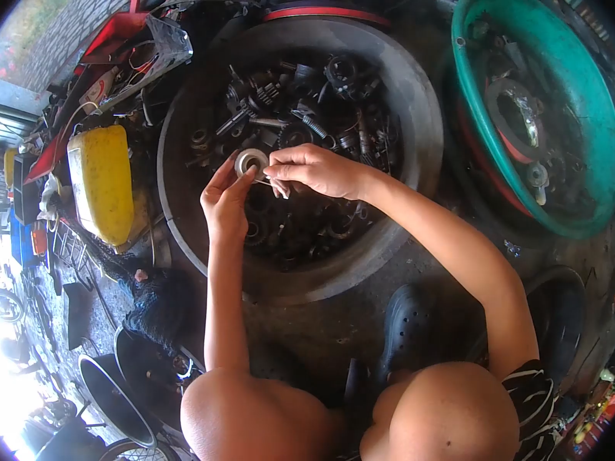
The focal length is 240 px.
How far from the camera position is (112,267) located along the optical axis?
471mm

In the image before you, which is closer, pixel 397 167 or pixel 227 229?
pixel 227 229

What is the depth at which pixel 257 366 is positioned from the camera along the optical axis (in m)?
0.421

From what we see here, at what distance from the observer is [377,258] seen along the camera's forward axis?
279 millimetres

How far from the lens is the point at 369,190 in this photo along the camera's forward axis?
0.237 metres

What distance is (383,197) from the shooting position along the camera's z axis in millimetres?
235

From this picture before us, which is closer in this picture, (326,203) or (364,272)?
(364,272)

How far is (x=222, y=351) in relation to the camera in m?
0.266

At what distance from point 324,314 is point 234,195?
0.322 m

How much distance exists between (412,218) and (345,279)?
0.378ft

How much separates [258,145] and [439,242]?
0.319 metres

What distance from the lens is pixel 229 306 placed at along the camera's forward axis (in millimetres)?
279

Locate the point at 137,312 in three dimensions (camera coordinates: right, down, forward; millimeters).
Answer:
(-372, 181, 398)

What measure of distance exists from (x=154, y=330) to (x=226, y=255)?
291mm

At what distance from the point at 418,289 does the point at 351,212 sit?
19.6 cm

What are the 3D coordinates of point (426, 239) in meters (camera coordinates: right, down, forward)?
(0.130, 0.010, 0.235)

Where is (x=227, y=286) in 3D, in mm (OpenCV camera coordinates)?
(-101, 70, 279)

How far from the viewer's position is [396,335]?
0.389 metres

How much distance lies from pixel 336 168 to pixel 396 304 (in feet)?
1.014

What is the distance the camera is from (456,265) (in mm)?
218
